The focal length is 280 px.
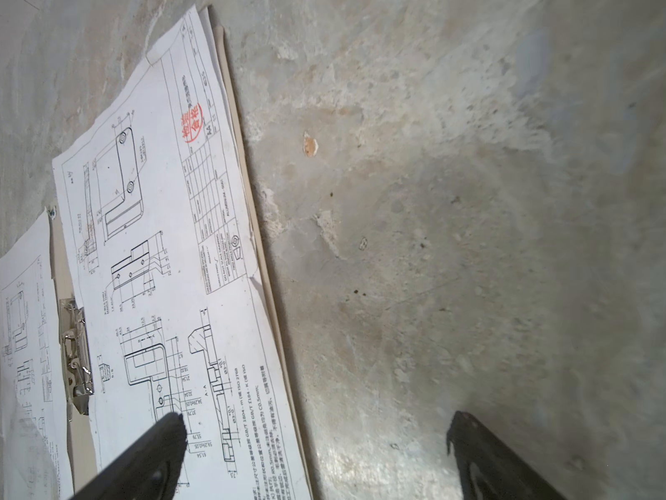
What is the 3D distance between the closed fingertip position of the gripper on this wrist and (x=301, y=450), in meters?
0.05

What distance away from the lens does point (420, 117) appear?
11.7cm

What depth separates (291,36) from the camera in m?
0.15

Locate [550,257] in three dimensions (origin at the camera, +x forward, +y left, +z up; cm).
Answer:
(9.4, -6.9, -0.2)

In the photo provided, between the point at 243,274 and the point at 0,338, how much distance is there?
1.573ft

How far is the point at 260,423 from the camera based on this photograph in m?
0.14

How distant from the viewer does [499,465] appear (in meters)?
0.07

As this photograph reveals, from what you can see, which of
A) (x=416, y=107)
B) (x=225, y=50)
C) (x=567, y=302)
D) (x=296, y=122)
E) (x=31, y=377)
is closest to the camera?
(x=567, y=302)

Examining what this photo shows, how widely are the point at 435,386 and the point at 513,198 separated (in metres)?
0.07

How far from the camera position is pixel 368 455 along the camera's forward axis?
0.377 ft

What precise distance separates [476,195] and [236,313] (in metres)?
0.13

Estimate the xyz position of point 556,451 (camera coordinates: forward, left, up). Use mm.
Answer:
(89, -70, -59)

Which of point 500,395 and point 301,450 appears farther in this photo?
point 301,450

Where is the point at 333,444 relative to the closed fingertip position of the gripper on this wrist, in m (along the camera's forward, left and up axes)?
(0.031, -0.006, -0.027)

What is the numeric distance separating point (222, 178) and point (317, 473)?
0.505 feet

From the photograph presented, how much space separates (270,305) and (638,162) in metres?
0.14

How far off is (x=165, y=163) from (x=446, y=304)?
0.20 metres

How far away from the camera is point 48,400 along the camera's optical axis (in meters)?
0.27

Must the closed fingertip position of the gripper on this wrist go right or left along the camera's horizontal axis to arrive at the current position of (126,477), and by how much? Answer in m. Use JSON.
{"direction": "left", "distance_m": 0.043}

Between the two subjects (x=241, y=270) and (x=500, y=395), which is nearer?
(x=500, y=395)

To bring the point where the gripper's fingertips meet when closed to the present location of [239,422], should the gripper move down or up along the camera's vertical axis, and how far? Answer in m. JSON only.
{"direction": "down", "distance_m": 0.034}

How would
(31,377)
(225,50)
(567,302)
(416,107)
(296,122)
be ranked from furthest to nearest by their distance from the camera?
(31,377) → (225,50) → (296,122) → (416,107) → (567,302)

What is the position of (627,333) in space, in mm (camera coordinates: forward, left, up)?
(85, -85, -23)

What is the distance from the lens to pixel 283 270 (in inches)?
5.61

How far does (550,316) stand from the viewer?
0.305 ft

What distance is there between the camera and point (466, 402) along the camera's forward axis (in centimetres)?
10.1

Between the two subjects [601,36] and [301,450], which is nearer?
[601,36]
